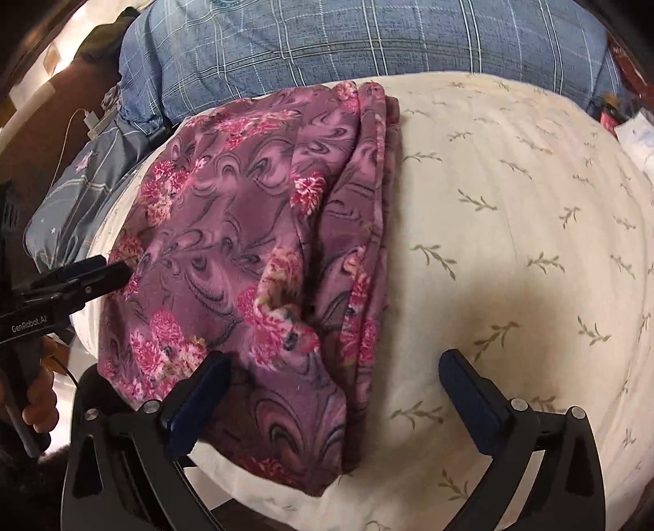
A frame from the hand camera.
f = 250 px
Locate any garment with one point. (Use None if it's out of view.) (245, 244)
